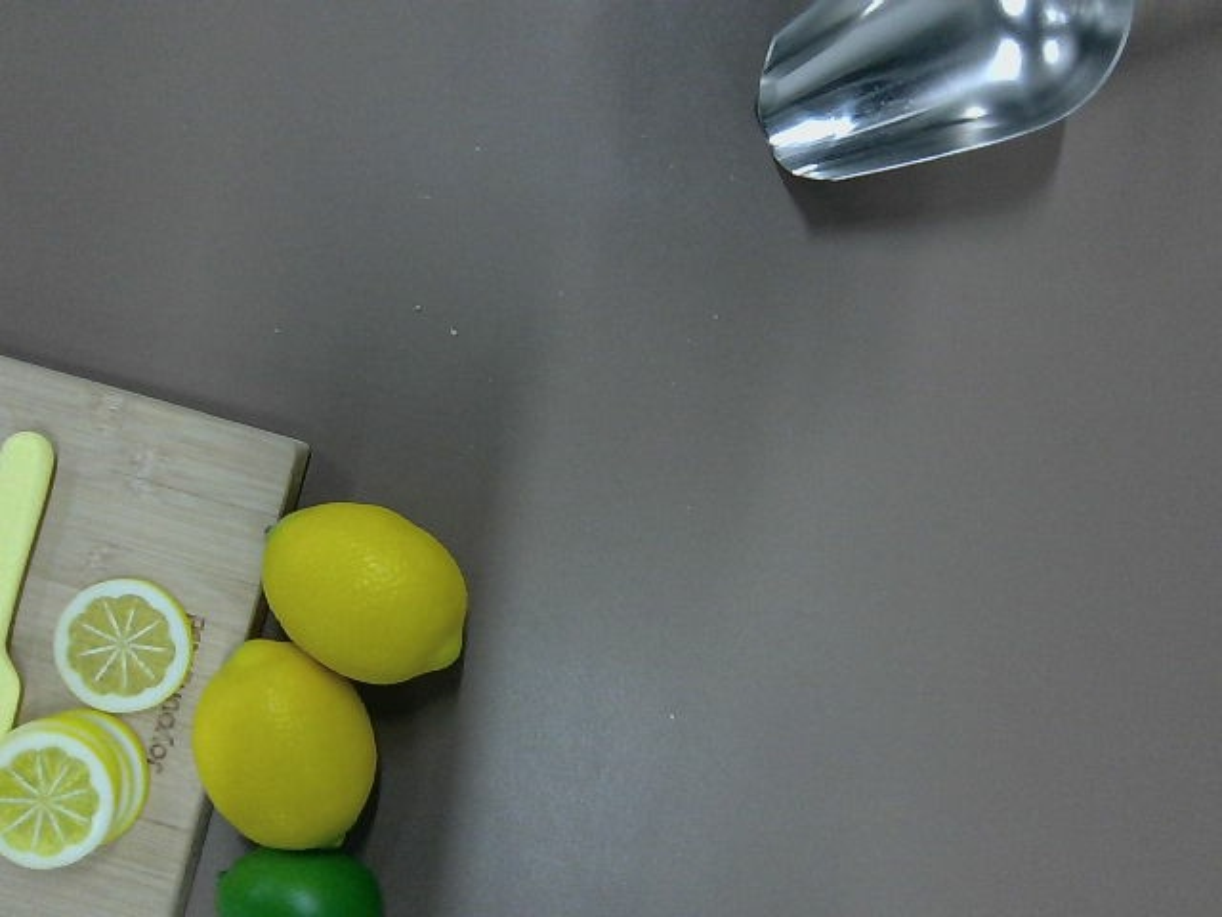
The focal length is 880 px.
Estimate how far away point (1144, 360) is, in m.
0.403
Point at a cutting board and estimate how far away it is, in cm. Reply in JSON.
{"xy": [167, 491], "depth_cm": 38.6}
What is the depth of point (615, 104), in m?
0.403
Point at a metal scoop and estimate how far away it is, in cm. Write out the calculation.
Pixel: (871, 85)
Edge pixels: (760, 89), (1098, 89)
Apparent size = 1098 - 760 = 338 px
Real size ~ 13.7 cm
Depth = focal length * real size / apparent size = 880 * 13.7 / 338 = 35.7 cm
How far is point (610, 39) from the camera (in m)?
0.403
